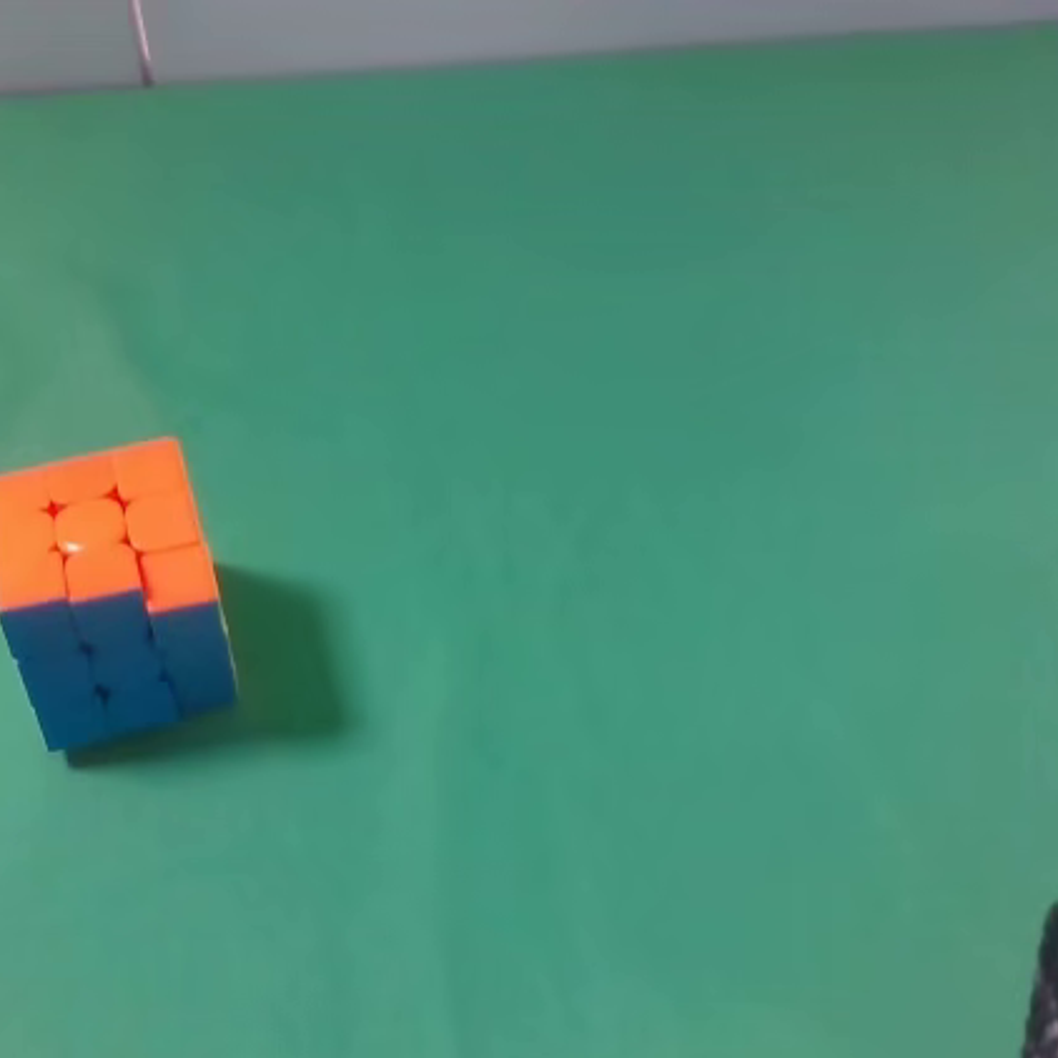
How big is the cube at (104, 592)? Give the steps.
Real size ≈ 8.1 cm
Opposite edges: (75, 460), (136, 734)
Apparent size = √((136 - 75)² + (734 - 460)²) = 281 px
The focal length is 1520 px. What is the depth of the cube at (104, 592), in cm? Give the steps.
Depth = focal length · real size / apparent size = 1520 · 8.1 / 281 = 43.8 cm
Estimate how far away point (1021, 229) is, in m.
0.586
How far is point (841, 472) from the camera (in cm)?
50.6
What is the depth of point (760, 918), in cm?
40.4
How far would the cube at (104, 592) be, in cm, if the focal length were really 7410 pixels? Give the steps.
Depth = focal length · real size / apparent size = 7410 · 8.1 / 281 = 213.6 cm
